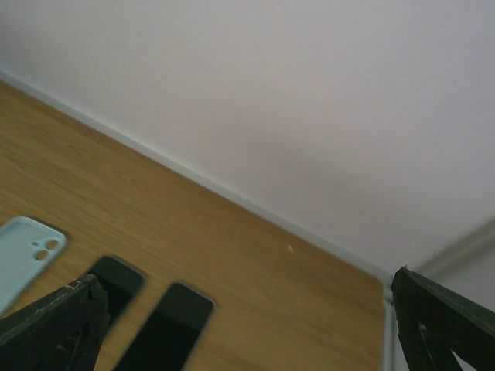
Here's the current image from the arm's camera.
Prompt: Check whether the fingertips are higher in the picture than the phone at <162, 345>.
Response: Yes.

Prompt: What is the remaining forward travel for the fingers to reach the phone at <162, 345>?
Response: Roughly 16.6 cm.

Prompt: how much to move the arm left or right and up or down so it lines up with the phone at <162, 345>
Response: The offset is 10.3 cm to the left and 25.7 cm down.

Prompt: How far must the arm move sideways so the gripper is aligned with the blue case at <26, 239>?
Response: Roughly 29.1 cm to the left.

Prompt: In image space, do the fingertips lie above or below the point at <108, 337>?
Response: In the image, the fingertips are above the point at <108, 337>.

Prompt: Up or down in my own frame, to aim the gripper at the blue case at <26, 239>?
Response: For pointing at the blue case at <26, 239>, the required vertical shift in the end effector's frame is down.

